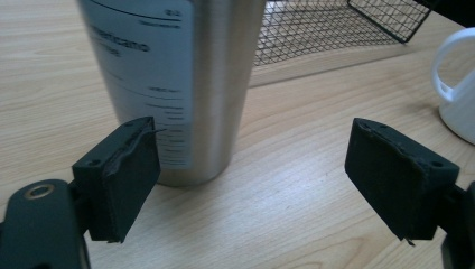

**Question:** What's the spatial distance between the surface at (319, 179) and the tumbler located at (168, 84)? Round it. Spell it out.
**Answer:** Fifteen centimetres.

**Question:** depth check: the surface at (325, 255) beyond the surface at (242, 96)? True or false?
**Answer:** True.

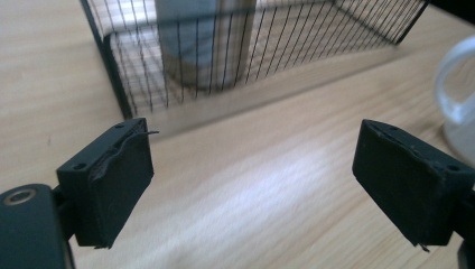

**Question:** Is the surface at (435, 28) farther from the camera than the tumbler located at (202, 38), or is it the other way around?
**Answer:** The surface at (435, 28).

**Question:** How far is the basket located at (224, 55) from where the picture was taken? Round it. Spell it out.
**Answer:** Twenty-one centimetres.

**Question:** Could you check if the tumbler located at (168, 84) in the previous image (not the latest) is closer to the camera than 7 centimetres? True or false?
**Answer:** False.

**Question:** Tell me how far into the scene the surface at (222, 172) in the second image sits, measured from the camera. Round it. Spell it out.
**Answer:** Nineteen centimetres.

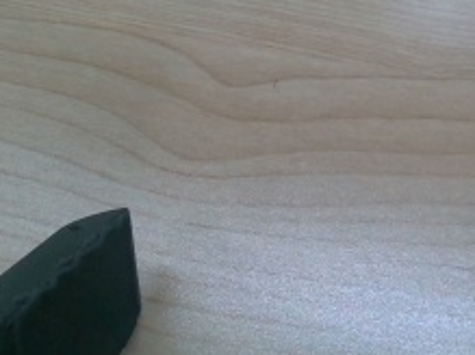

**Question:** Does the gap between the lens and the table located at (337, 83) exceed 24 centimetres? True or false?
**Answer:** False.

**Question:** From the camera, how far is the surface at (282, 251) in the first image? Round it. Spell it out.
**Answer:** Seventeen centimetres.

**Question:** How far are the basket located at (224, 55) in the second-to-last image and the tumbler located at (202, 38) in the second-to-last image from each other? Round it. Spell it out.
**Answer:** Three centimetres.

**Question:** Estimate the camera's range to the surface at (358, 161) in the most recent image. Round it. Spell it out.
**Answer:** Eleven centimetres.

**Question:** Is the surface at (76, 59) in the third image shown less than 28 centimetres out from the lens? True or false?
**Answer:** True.

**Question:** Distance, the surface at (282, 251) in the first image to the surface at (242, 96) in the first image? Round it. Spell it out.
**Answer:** Eleven centimetres.

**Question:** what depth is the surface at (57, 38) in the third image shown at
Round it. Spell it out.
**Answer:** Fifteen centimetres.

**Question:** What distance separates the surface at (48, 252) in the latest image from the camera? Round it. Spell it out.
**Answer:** Seven centimetres.

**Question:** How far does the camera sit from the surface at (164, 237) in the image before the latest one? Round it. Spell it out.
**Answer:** Fifteen centimetres.

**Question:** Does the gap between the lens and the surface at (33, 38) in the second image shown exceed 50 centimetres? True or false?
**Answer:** False.

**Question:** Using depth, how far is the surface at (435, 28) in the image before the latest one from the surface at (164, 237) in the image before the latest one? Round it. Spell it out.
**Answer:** Fifty centimetres.

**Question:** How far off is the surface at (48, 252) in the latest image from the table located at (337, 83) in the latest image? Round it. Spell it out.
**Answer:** Eight centimetres.

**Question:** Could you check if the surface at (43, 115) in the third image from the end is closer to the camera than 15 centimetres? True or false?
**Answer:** False.

